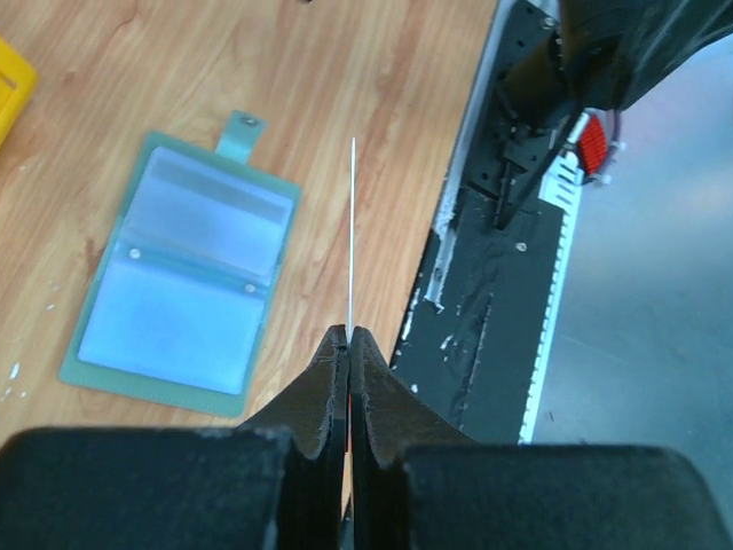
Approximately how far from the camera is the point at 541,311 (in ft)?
1.338

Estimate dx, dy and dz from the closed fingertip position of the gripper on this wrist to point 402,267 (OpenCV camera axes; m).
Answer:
(0.032, -0.024, 0.219)

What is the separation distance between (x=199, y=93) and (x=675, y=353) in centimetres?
46.7

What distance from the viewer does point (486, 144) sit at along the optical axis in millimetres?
408

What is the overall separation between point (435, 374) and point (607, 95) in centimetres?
22.6

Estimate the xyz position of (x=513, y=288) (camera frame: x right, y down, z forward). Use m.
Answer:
(0.117, 0.011, 0.400)

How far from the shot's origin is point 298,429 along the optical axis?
0.077 m

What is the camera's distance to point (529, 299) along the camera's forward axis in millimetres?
404

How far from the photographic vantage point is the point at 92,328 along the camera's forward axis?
10.70 inches

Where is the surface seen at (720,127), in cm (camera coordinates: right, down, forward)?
(39.5, -16.4, 55.9)

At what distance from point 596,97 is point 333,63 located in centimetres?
19.1

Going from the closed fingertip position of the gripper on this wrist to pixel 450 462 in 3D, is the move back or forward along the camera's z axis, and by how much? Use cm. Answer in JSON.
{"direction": "back", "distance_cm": 11.7}

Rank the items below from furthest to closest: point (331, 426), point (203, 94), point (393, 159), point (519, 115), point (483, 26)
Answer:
point (483, 26) > point (519, 115) > point (393, 159) > point (203, 94) > point (331, 426)

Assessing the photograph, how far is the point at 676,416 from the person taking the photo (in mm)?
455

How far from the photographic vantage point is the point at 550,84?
37.9 centimetres

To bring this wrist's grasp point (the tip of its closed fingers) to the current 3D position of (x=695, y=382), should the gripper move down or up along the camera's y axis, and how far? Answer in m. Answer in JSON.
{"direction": "down", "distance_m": 0.083}

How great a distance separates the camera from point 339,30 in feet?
1.255

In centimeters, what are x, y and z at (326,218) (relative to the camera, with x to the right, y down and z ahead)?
(-2.8, -4.0, 35.1)

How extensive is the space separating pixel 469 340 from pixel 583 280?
0.439ft

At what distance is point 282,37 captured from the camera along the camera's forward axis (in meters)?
0.361

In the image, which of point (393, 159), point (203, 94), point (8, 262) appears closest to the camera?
point (8, 262)

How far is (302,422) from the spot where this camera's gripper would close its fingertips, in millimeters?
70

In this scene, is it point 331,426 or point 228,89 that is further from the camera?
point 228,89

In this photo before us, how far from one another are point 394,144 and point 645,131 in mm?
290

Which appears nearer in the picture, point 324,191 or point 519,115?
point 324,191

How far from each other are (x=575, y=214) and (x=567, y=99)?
10.9 cm

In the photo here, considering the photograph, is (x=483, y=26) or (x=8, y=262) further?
(x=483, y=26)
